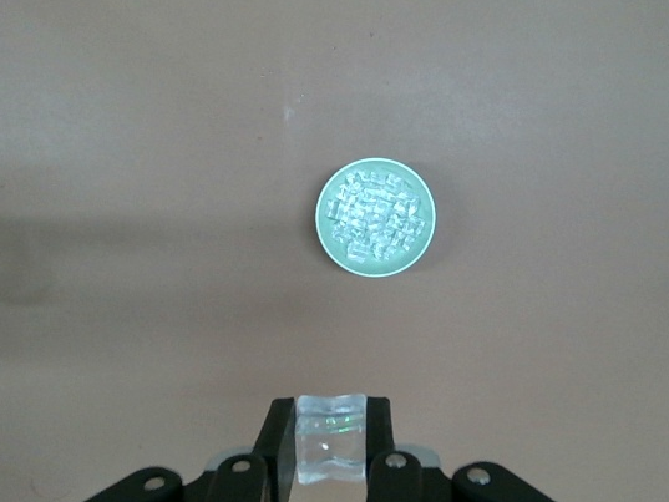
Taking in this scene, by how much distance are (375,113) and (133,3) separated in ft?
0.998

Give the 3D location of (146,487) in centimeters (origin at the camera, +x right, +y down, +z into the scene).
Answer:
(-4.1, 5.2, 10.8)

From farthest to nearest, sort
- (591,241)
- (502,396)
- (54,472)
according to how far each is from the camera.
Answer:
(54,472) → (502,396) → (591,241)

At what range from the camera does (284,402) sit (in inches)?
6.12

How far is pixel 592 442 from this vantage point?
2.072ft

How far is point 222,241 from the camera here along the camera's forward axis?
60.8 centimetres

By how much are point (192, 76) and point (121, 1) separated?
0.113 metres

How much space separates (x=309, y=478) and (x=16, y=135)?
2.021 ft

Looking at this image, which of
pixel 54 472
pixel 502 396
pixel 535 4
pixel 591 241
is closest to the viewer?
pixel 535 4

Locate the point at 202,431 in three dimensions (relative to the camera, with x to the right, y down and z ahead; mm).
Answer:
(-177, 243, 659)

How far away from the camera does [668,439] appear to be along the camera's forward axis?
0.625 m

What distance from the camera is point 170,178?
23.49 inches

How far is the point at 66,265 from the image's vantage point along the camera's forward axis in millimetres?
625

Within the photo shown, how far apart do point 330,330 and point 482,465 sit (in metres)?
0.516

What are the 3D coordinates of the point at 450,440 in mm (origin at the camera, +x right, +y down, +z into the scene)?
(157, 256, 642)

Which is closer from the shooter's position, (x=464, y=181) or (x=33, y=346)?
(x=464, y=181)

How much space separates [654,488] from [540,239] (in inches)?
15.60

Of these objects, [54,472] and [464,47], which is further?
[54,472]

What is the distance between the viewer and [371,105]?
56.7 cm

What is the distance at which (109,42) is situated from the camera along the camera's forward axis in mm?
570

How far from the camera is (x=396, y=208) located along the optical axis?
567 mm

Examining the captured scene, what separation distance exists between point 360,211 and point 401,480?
472mm

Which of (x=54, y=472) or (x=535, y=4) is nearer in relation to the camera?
(x=535, y=4)
